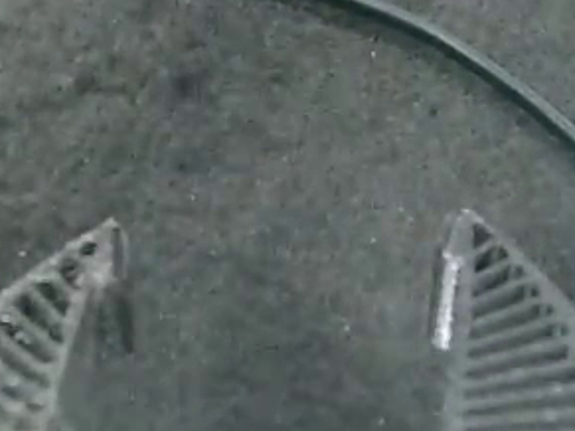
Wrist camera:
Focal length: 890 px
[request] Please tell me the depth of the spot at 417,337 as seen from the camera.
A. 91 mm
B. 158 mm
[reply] B
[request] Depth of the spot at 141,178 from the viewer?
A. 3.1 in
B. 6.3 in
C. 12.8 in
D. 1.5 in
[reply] B
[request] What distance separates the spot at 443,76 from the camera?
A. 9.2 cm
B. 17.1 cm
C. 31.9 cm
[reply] B
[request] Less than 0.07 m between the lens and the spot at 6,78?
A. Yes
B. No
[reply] B
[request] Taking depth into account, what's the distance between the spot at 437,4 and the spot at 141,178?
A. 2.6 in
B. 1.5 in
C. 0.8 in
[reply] A
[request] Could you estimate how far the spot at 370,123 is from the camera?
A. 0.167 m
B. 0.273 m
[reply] A
